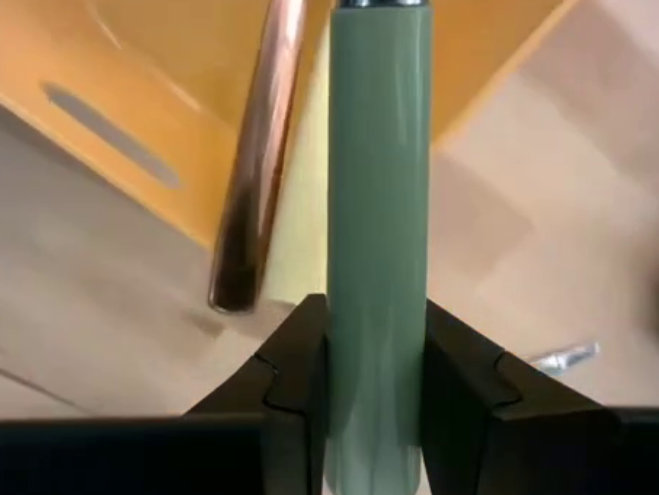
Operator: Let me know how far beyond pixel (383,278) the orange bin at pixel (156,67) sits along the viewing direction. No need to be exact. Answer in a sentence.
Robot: It's 110 millimetres deeper.
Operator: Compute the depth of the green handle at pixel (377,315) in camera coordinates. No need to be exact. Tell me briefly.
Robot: Around 80 millimetres.
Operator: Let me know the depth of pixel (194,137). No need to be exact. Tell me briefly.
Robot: Approximately 181 millimetres.
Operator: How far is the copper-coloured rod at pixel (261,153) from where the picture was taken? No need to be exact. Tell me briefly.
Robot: Estimated at 131 millimetres.
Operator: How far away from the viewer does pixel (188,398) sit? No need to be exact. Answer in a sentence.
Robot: That's 257 millimetres.
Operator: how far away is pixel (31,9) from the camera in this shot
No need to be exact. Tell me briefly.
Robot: About 147 millimetres from the camera.
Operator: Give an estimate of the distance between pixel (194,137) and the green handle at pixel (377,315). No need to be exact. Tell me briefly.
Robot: 129 millimetres or so.
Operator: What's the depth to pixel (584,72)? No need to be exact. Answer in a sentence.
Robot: Pixel (584,72) sits about 206 millimetres away.
